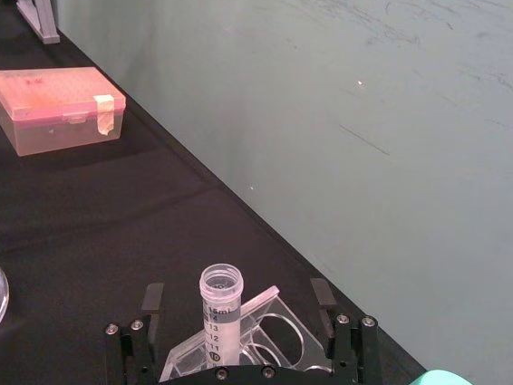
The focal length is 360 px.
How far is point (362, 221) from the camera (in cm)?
68.9
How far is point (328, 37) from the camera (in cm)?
64.3
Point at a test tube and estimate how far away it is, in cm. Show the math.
Location: (221, 280)
Endpoints: (203, 316), (239, 313)
Apparent span = √((239 - 203)² + (316 - 313)²) = 36 px
Real span ≈ 1.6 cm
Distance from the camera = focal length · real span / apparent span = 360 · 1.6 / 36 = 16.0 cm
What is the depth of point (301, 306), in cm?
30.3
